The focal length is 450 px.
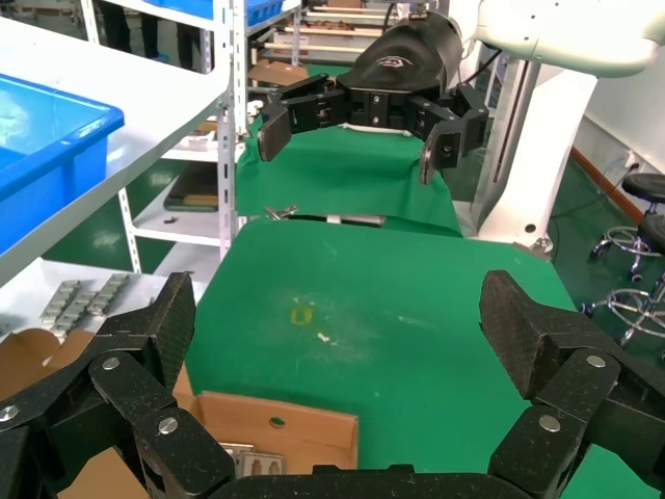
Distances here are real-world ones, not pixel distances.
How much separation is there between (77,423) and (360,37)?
9.922 ft

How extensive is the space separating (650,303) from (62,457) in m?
2.277

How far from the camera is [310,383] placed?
578mm

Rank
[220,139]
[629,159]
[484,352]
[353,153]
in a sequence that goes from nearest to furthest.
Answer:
[484,352] < [220,139] < [353,153] < [629,159]

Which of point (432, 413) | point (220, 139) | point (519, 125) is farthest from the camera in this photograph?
point (519, 125)

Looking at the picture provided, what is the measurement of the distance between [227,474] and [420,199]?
1.336 meters

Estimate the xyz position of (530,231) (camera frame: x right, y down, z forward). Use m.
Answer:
(0.836, -0.077, 1.966)

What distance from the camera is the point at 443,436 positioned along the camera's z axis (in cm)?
53.3

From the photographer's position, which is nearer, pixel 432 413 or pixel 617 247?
pixel 432 413

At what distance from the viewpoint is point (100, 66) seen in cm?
65.0

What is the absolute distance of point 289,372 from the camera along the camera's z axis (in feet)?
1.937

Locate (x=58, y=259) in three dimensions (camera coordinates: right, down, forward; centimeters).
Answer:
(-125.4, 4.5, 198.8)

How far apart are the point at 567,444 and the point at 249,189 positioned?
1.377 metres

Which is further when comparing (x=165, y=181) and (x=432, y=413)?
(x=165, y=181)

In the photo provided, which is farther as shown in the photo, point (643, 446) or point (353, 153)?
point (353, 153)

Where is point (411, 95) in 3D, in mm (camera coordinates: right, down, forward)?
(54, -107, 317)

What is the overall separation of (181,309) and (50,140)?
14.73 inches

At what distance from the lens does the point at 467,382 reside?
605 mm

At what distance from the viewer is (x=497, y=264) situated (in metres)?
0.847

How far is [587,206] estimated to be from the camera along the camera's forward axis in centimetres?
307.0

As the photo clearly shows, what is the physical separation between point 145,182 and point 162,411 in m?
2.769

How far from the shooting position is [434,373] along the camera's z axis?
0.613 metres

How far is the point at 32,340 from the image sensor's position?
472 mm
